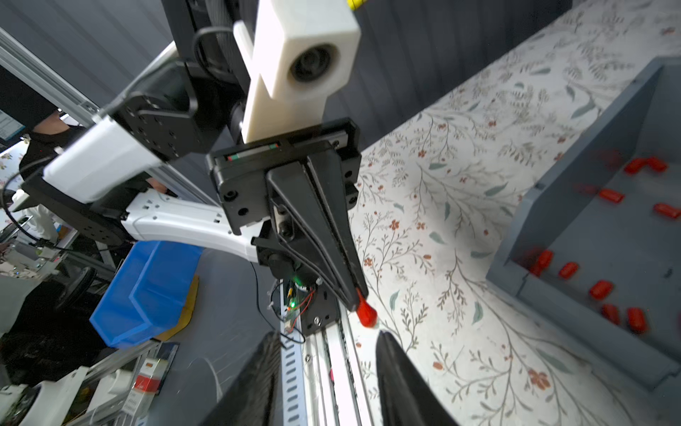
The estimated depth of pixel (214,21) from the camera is 15.5 centimeters.
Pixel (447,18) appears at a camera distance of 51.2 centimeters.
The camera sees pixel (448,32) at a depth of 52.7 centimeters.
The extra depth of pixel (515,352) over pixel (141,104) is 6.2 centimeters.
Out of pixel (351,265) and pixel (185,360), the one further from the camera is pixel (185,360).
